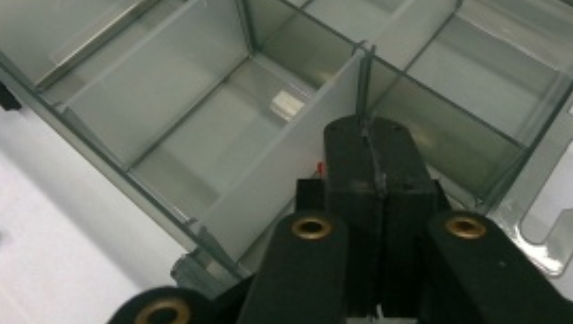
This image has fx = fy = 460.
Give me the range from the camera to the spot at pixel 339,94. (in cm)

12.3 cm

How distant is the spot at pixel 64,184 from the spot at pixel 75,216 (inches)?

0.5 in

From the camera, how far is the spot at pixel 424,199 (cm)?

7.3 cm

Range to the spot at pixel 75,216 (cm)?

15.2 cm

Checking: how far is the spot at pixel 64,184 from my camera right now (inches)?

6.2 in

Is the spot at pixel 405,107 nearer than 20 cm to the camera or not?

Yes

